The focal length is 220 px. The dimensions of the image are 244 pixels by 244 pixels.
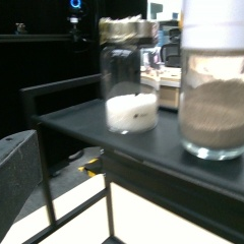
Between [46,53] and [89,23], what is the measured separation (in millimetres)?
324

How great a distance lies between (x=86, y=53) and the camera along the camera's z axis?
1.529 meters

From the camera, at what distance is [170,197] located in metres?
0.298

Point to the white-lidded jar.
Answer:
(222, 81)

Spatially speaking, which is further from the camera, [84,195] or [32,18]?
[32,18]

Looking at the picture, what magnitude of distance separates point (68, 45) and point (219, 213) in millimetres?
1401

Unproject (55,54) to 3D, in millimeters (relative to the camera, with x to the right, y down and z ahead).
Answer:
(-416, -423, 1388)

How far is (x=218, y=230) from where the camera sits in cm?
26.4

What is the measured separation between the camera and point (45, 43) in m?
1.329

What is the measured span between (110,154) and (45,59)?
1.173 meters

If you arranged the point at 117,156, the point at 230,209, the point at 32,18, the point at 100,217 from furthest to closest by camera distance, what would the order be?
the point at 32,18
the point at 100,217
the point at 117,156
the point at 230,209

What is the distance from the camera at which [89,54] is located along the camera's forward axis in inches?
59.64

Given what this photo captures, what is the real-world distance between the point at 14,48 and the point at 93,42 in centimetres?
46.5

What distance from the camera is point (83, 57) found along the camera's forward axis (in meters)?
1.536

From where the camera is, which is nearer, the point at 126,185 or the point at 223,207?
the point at 223,207

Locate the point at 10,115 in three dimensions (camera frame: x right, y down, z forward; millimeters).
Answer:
(-626, -37, 1251)

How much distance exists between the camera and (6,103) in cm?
122.4

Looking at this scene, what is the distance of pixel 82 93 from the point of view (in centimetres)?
158.9
